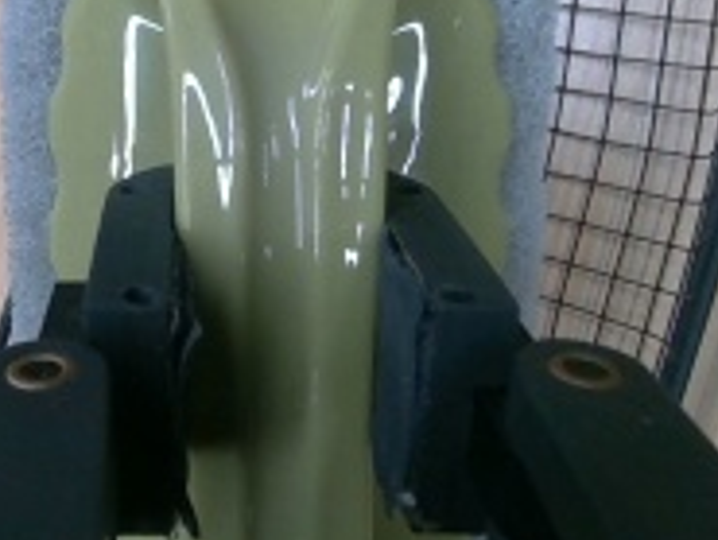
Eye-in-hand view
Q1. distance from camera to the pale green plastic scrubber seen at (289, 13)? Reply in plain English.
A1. About 0.088 m from the camera.

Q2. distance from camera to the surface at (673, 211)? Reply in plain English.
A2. About 0.271 m from the camera.

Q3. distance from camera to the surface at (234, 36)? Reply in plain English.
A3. About 0.088 m from the camera.

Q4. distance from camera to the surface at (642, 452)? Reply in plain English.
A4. About 0.068 m from the camera.

